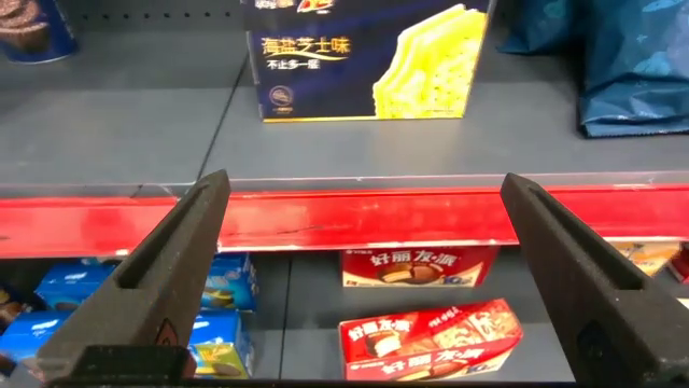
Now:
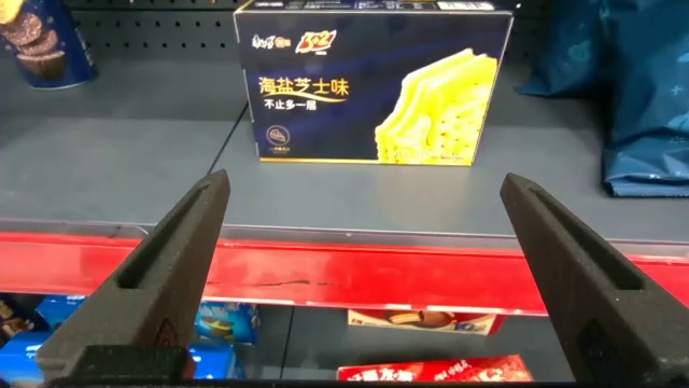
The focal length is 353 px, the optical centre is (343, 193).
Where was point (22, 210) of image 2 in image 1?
[37, 178]
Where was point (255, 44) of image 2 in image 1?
[258, 5]
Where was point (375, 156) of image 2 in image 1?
[372, 112]
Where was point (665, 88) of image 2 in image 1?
[632, 37]
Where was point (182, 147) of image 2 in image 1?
[184, 113]
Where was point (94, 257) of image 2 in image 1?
[114, 218]
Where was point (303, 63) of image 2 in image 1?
[304, 22]
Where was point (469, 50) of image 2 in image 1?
[460, 5]
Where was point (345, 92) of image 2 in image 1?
[345, 50]
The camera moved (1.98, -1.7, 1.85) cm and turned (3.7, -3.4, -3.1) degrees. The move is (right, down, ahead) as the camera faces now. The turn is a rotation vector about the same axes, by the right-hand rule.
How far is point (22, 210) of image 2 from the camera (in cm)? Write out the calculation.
Same point in image 1: (37, 178)
Lens distortion: small
Corrected for the turn = (37, 178) rotated by (-3.7, 3.4, 3.1) degrees = (73, 186)
Parallax in x = 73 - 22 = 51 px
Pixels from centre = 73 - 343 = -270 px
Depth = (focal length * move right - pixels from centre * move ahead) / parallax = (353 * 1.98 - (-270) * 1.85) / 51 = (698.94 - (-499.5)) / 51 = 1198.44 / 51 = 23.5 cm
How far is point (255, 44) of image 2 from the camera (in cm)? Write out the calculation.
Same point in image 1: (258, 5)
Lens distortion: small
Corrected for the turn = (258, 5) rotated by (-3.7, 3.4, 3.1) degrees = (291, 32)
Parallax in x = 291 - 255 = 36 px
Pixels from centre = 291 - 343 = -52 px
Depth = (focal length * move right - pixels from centre * move ahead) / parallax = (353 * 1.98 - (-52) * 1.85) / 36 = (698.94 - (-96.2)) / 36 = 795.14 / 36 = 22.1 cm
